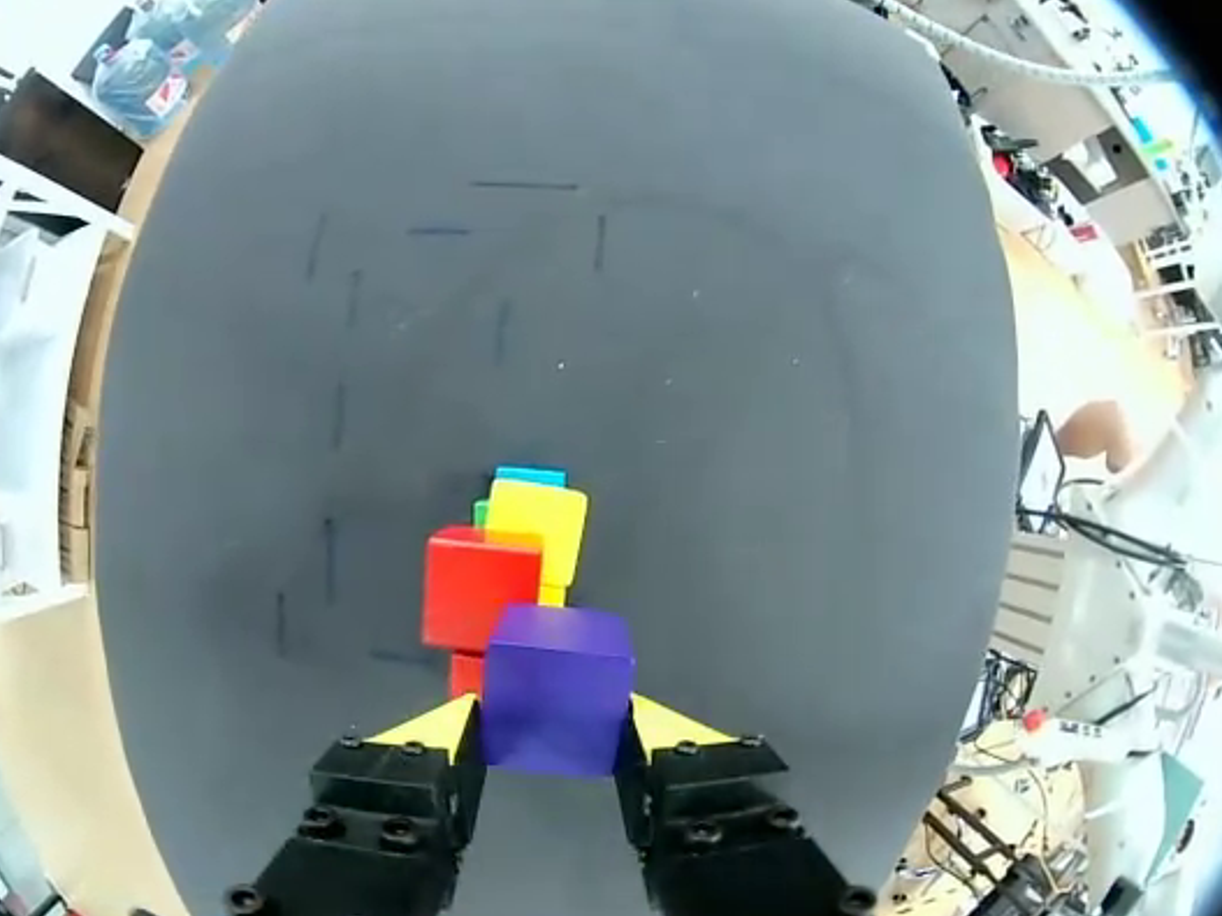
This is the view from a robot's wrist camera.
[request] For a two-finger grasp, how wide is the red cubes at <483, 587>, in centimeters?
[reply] 3.0 centimeters
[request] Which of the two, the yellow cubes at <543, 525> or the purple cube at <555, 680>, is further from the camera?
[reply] The yellow cubes
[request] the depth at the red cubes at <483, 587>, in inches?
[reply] 4.9 inches
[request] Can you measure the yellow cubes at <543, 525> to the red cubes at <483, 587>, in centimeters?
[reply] 3.7 centimeters
